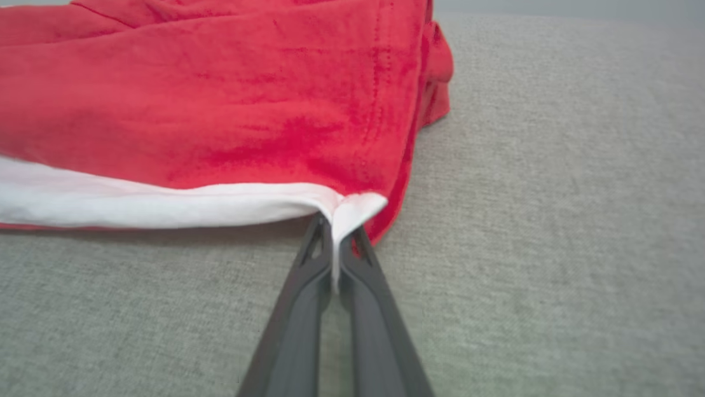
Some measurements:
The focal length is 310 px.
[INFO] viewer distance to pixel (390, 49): 11.3 cm
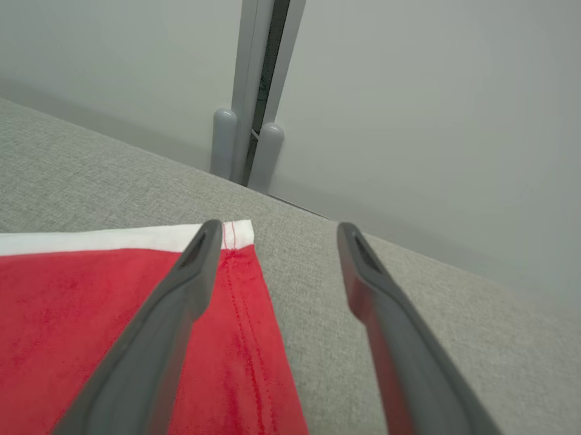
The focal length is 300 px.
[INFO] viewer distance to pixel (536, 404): 17.8 cm
